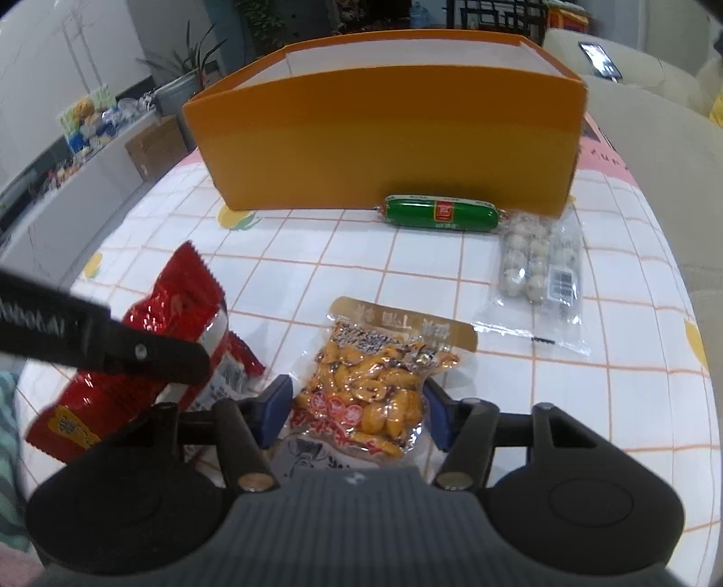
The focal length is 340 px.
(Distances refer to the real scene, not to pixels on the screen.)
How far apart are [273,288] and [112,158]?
5.379 feet

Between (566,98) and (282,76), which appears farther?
(282,76)

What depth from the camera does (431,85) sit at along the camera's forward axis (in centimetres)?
16.9

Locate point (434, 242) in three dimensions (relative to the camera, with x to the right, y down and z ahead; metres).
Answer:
(0.054, -0.043, 0.227)

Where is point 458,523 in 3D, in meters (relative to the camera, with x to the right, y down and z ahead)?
(0.016, 0.035, 0.044)

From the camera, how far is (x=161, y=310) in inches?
5.17

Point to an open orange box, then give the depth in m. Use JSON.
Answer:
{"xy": [388, 153], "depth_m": 0.216}

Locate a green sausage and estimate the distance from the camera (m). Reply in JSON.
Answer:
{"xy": [440, 213], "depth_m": 0.221}

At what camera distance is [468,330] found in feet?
0.58

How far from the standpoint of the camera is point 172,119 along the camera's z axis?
132.3 cm

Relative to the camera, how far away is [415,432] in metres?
0.12

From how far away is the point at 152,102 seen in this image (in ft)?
4.36

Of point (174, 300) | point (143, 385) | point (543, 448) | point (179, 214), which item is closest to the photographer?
point (543, 448)

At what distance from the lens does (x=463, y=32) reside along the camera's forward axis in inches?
10.69

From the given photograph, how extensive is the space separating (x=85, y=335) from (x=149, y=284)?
21.7 centimetres

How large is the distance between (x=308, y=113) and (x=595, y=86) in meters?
0.69

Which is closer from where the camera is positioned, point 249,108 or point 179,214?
point 249,108

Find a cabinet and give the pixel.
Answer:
(68,190)

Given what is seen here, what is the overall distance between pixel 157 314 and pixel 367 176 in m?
0.17

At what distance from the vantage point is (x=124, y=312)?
23.6cm
